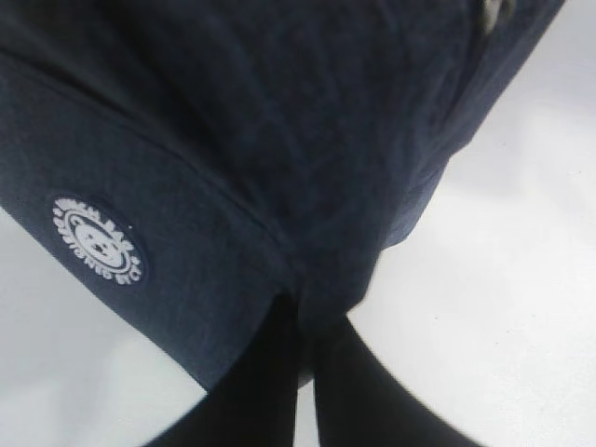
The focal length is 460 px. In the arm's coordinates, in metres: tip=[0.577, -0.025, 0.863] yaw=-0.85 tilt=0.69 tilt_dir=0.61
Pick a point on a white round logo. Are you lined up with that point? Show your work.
White round logo: at (89, 233)
Spot straight below the gripper: (284, 350)
Gap right in the image ≈ -0.067 m
Gap up in the image ≈ 0.032 m
Image right, in the arm's axes = (cos(yaw), sin(yaw)) = (cos(-0.85), sin(-0.85)) = (0.660, -0.751)
Image up, in the arm's axes = (-sin(yaw), cos(yaw)) = (0.751, 0.660)
Move = gap right × image right + gap up × image up = -0.067 × (0.660, -0.751) + 0.032 × (0.751, 0.660) = (-0.020, 0.071) m
Goal = tip + move = (0.577, -0.025) + (-0.020, 0.071) = (0.557, 0.046) m
Distance to move = √((-0.020)² + 0.071²) = 0.074 m
Lined up (within 0.02 m)? 0.074 ≥ 0.02, so no
